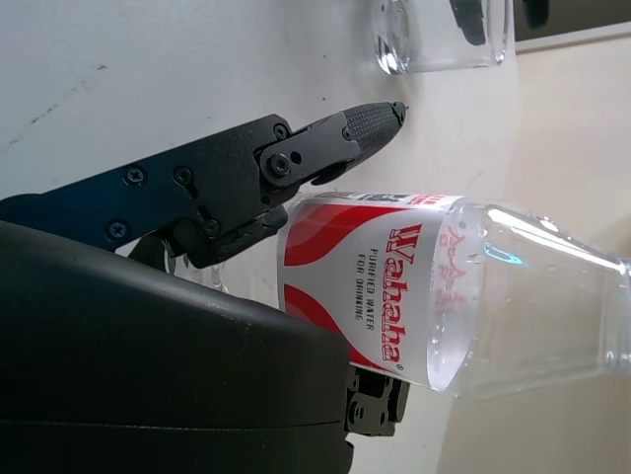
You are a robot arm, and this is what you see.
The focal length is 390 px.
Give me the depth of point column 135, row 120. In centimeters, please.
Somewhere near 14.5 centimeters.
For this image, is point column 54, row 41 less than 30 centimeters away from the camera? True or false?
true
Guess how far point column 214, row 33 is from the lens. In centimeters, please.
17.1 centimeters, roughly.
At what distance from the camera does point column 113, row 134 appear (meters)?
About 0.138 meters.
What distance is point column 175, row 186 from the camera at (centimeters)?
About 7.8 centimeters from the camera.
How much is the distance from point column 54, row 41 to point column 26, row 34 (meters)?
It's about 0.008 meters.
